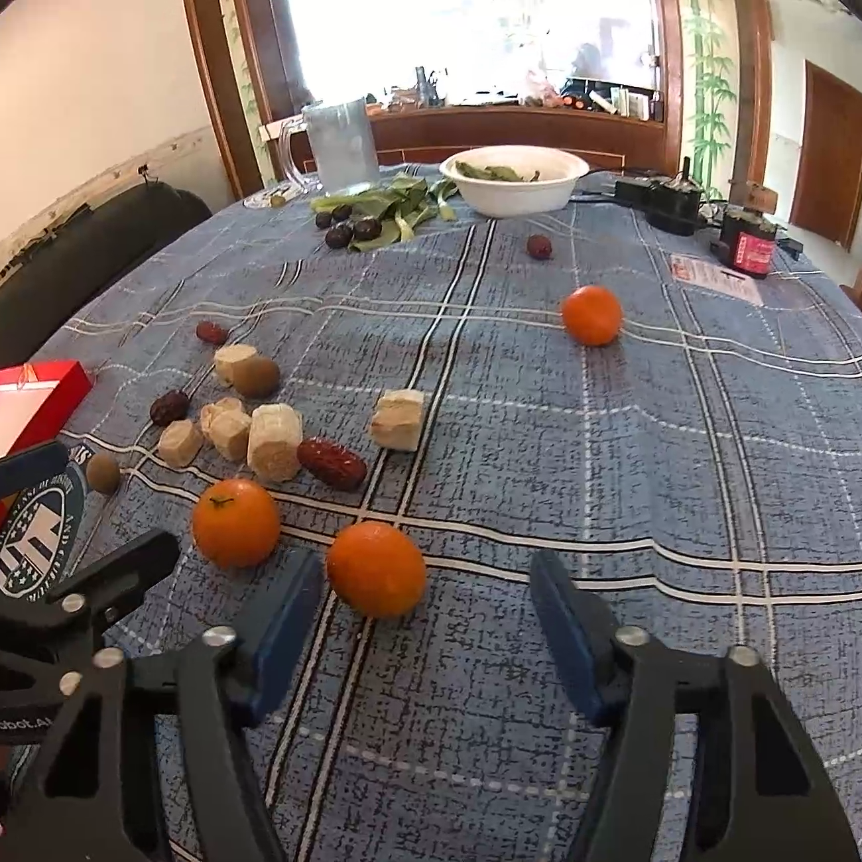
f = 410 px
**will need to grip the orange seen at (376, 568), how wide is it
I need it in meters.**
0.033

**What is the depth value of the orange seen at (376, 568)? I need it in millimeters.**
115

